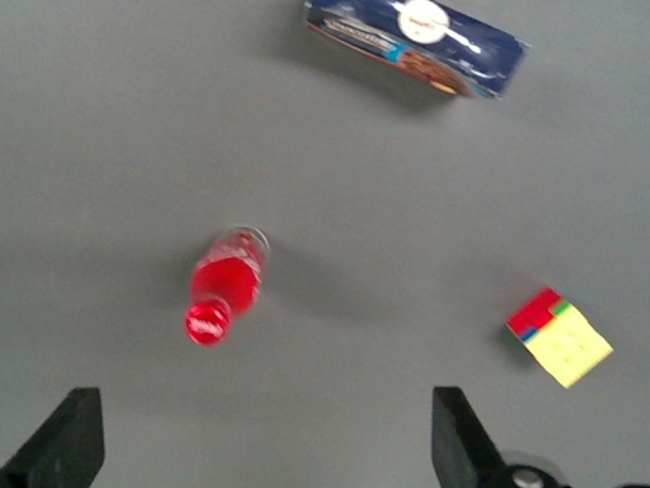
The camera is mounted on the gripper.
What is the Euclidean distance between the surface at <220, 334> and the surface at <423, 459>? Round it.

0.34 m

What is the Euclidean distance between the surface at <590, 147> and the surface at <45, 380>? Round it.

0.59 m

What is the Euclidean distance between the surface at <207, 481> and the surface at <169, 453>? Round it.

0.05 m

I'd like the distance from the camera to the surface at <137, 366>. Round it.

0.57 m

